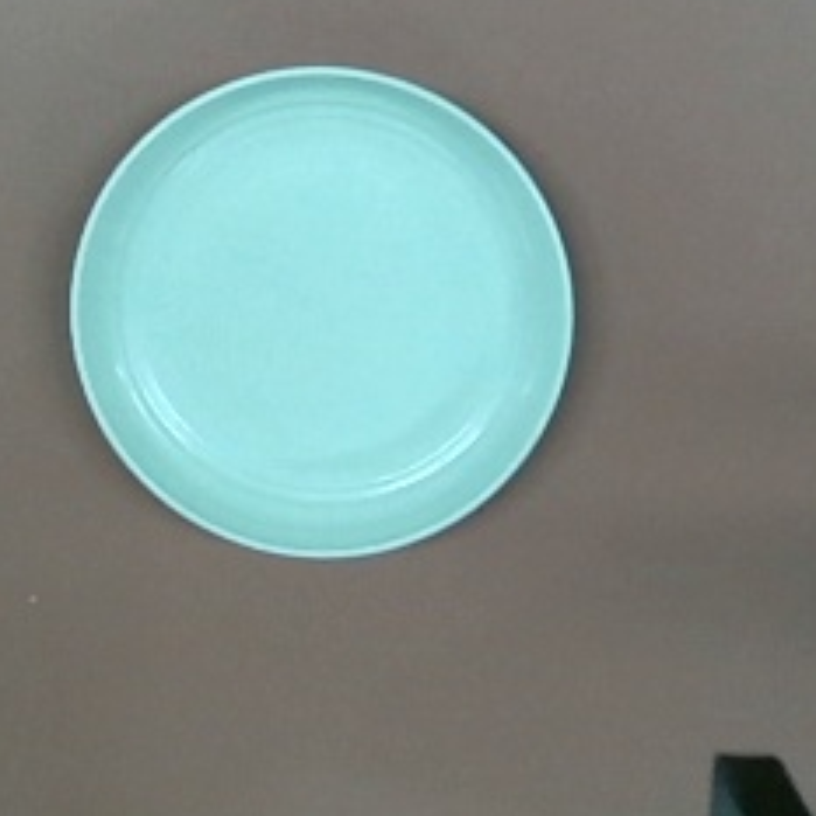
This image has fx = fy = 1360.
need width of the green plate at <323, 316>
Approximately 20.1 centimetres
